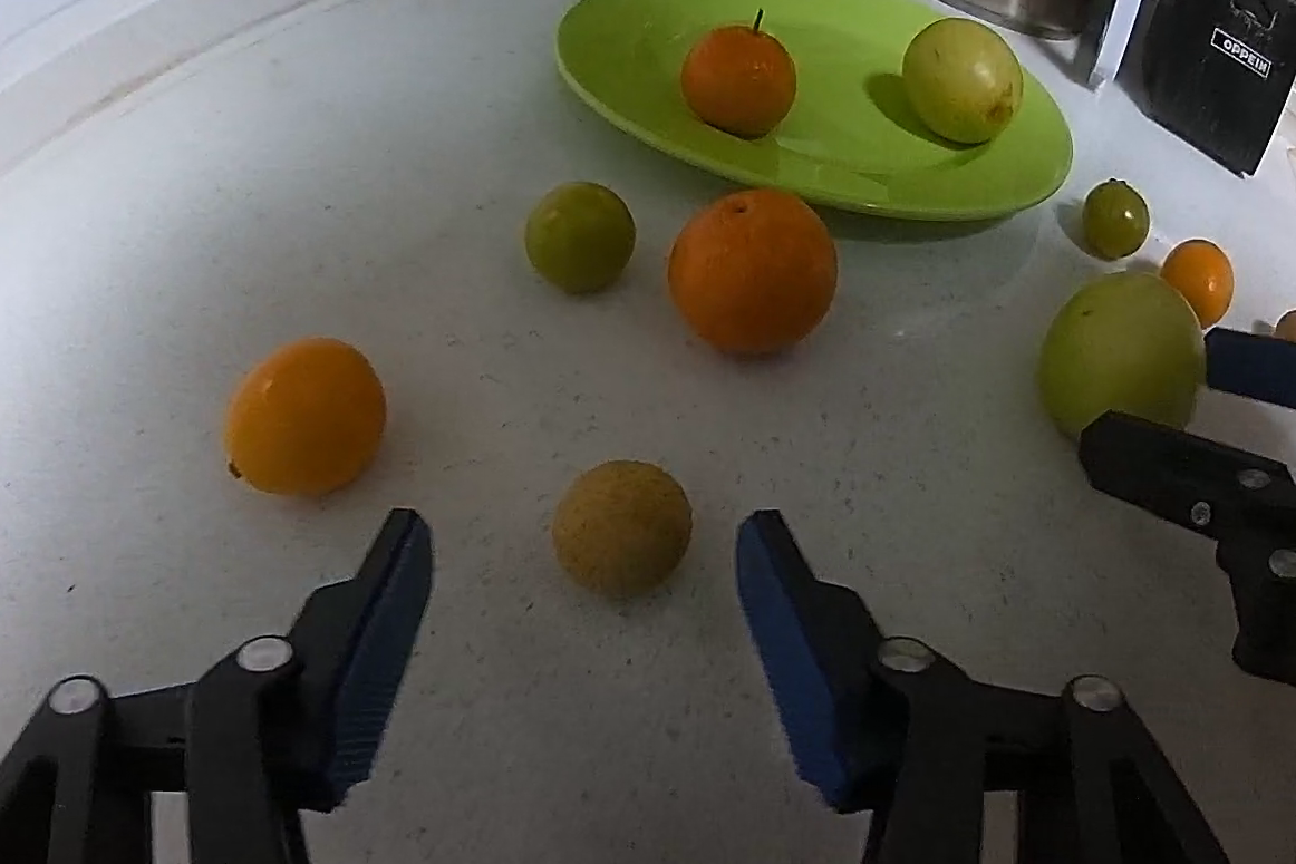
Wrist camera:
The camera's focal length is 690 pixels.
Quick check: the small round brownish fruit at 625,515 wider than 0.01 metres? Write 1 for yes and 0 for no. 1
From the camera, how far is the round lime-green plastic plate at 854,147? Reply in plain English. From the look of it, the round lime-green plastic plate at 854,147 is 0.227 metres from the camera.
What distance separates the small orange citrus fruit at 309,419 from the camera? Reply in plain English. In this image, the depth of the small orange citrus fruit at 309,419 is roughly 0.131 metres.
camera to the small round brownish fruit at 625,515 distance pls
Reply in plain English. The camera is separated from the small round brownish fruit at 625,515 by 0.119 metres.
